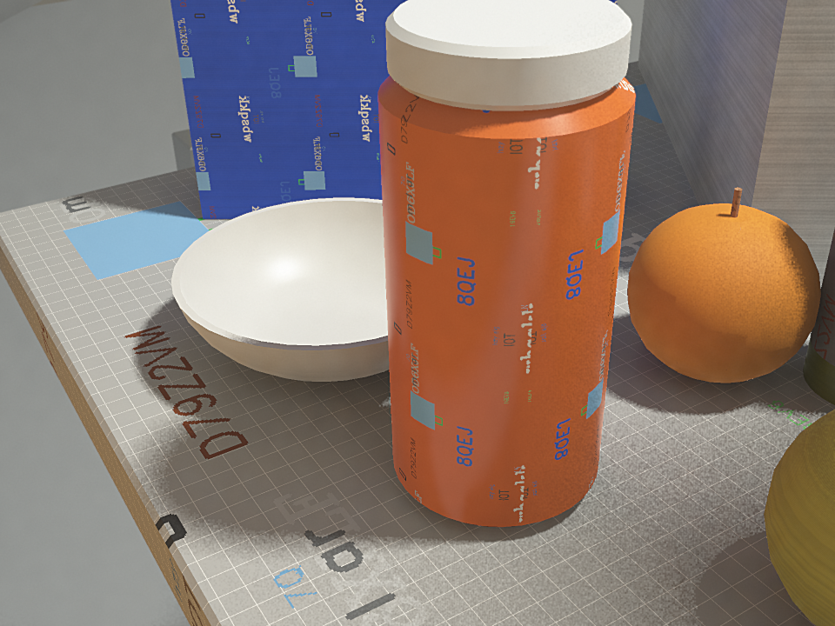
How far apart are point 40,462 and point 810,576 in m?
1.703

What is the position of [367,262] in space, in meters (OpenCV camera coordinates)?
(-0.021, -0.022, 0.421)

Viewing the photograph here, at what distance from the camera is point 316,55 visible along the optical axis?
1.441ft

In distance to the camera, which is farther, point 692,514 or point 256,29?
point 256,29

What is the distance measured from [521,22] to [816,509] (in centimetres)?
13.7

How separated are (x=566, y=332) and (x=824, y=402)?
0.140 m

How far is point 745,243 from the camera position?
1.081 ft

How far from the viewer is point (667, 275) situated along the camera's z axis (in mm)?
336

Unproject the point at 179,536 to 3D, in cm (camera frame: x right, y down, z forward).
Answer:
(-7.2, 6.8, 30.1)

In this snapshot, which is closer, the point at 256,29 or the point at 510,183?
the point at 510,183

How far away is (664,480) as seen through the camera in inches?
12.53

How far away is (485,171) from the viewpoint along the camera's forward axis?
234 millimetres

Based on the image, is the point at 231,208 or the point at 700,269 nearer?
the point at 700,269

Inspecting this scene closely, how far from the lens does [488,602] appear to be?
277 mm

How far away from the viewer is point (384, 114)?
0.249m

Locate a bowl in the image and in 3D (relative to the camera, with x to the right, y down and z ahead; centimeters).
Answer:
(292, 289), at (-5.2, -1.0, 41.4)

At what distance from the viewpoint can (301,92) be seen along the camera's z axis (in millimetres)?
449

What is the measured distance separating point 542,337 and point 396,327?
0.044 meters
